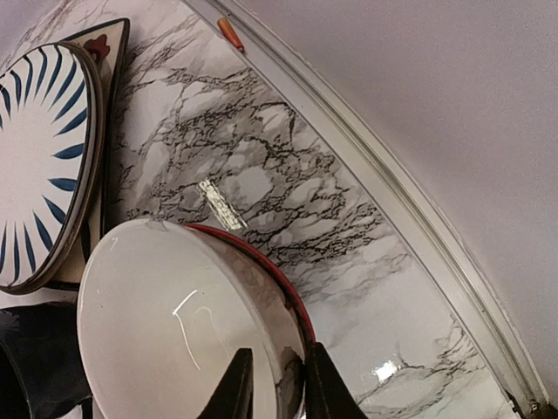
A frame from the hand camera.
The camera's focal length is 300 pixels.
What's the depth of the spot at pixel (153, 179) in this frame?
About 193 mm.
What's the depth of the spot at pixel (524, 257) in this frame?
About 112 mm.
What's the depth of the spot at pixel (33, 228) in this frame?
About 172 mm.
What's the depth of the spot at pixel (463, 389) in this frame?
About 148 mm.
What's the depth of the spot at pixel (141, 346) in this frame?
About 133 mm.
What's the depth of the spot at pixel (147, 289) in this frame?
About 131 mm.
Depth reading at the spot at pixel (506, 366)?
About 142 mm.
